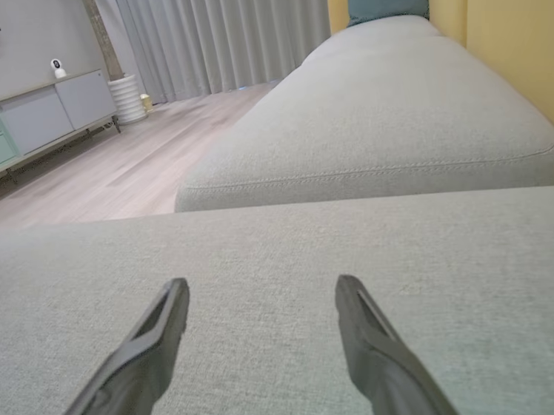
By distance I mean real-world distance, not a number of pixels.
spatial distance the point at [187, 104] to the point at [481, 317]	3715 mm
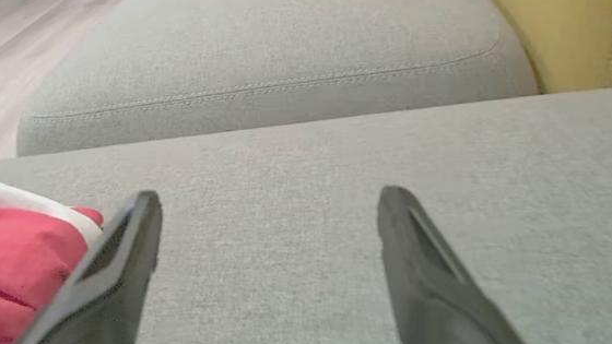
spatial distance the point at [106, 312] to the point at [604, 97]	339 mm
